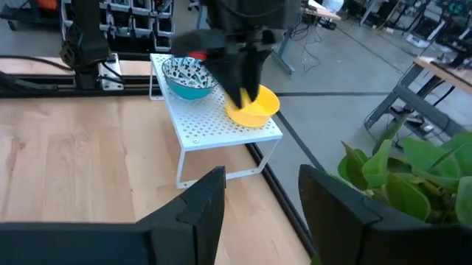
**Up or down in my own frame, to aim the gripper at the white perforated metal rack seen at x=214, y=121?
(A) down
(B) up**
A

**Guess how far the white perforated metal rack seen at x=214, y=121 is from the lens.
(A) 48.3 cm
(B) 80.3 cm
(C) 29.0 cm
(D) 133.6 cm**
A

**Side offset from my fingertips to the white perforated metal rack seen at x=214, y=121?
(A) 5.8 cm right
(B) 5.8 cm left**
B

